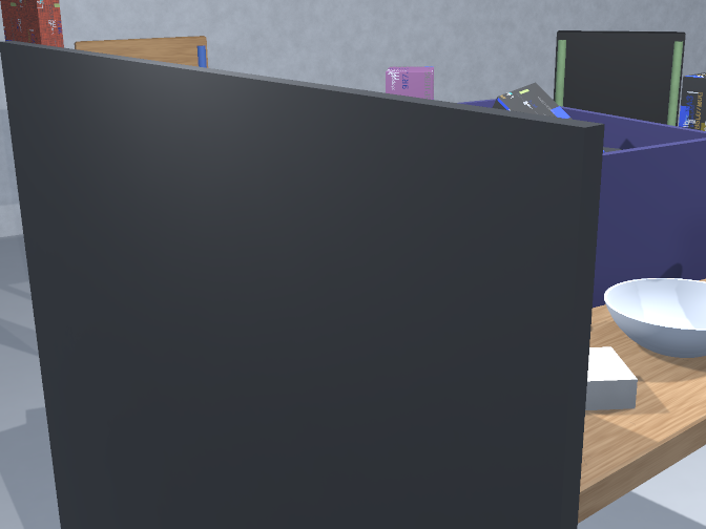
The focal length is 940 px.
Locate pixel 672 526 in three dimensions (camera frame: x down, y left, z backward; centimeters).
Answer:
(52.2, -63.7, -184.9)

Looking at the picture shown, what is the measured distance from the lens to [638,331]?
0.873 metres

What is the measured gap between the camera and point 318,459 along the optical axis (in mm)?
865

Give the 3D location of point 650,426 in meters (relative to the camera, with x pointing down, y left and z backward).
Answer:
(0.133, -0.243, -0.760)

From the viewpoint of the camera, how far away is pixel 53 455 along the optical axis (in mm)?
1438

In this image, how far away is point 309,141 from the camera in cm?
77.5

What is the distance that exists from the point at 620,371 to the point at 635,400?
1.09 inches

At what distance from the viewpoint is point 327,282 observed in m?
0.797

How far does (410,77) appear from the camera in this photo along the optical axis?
4.645ft

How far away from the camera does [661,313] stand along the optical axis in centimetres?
96.6

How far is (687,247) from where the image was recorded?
3.540 ft

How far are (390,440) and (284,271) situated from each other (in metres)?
0.181

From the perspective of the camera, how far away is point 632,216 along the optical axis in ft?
3.341

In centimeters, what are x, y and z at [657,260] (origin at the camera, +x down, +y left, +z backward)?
(-0.4, -34.6, -105.8)

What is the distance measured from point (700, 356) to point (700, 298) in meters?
0.101
